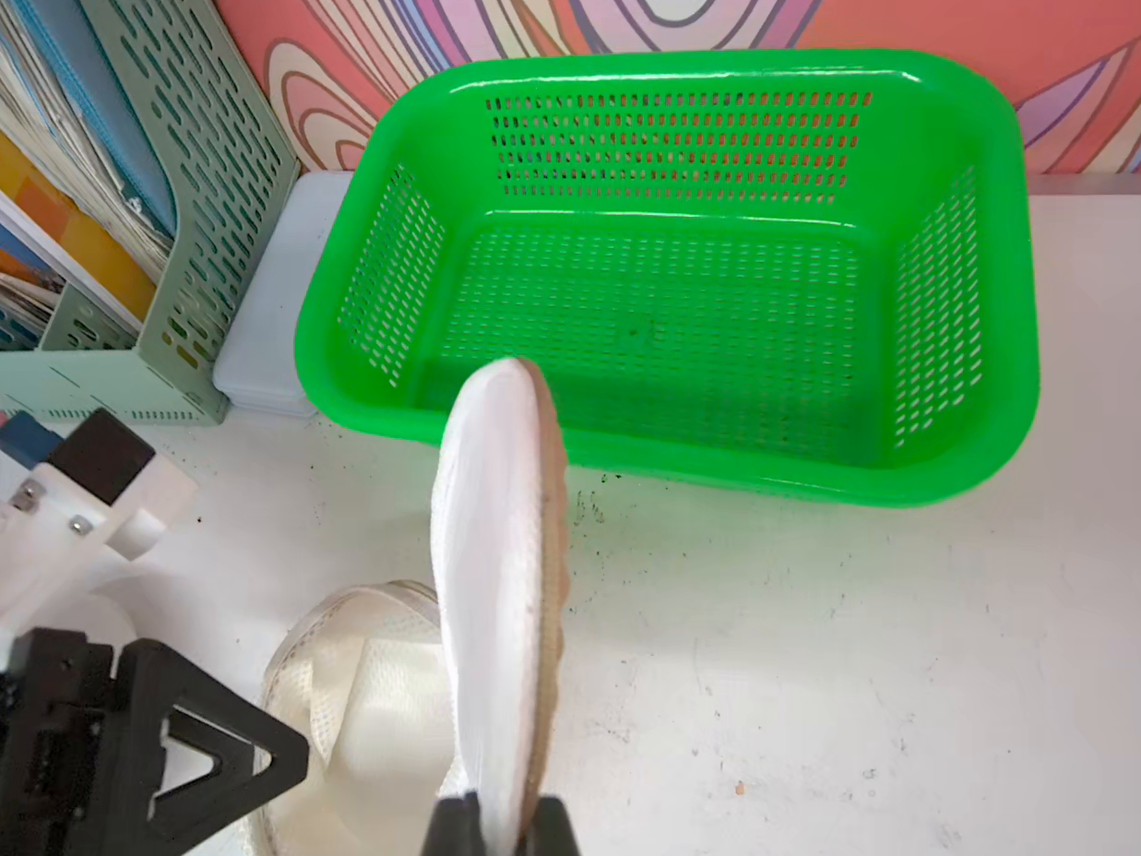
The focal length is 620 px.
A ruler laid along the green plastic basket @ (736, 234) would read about 0.387 metres.
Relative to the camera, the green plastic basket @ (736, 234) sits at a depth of 0.452 metres.
